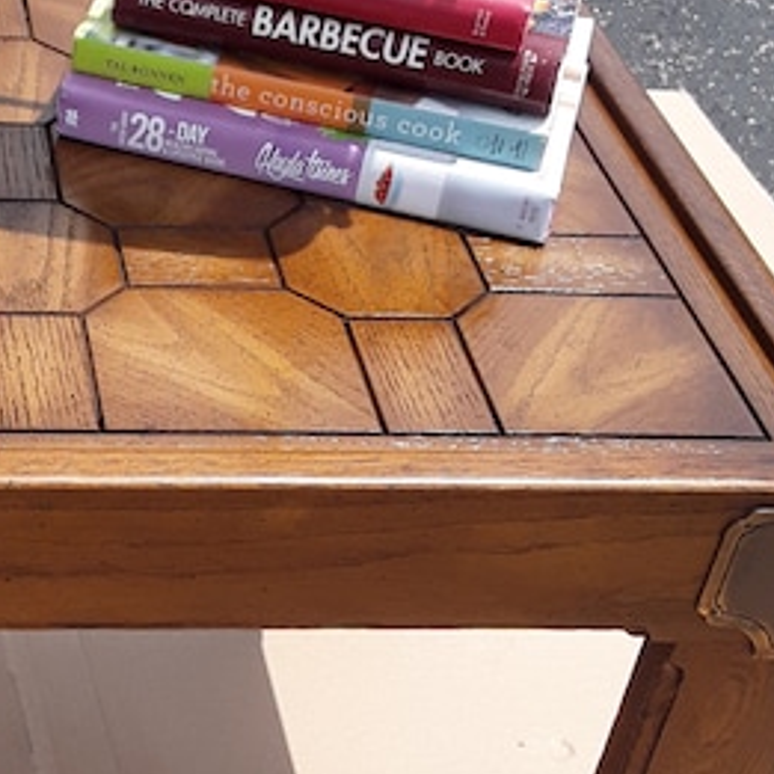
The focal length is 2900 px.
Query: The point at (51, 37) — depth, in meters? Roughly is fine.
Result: approx. 1.7 m
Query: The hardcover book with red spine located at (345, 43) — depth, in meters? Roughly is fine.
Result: approx. 1.6 m
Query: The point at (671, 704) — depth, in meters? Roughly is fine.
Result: approx. 1.5 m
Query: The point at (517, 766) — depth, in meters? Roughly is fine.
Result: approx. 1.9 m
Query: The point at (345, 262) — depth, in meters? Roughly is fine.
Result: approx. 1.5 m
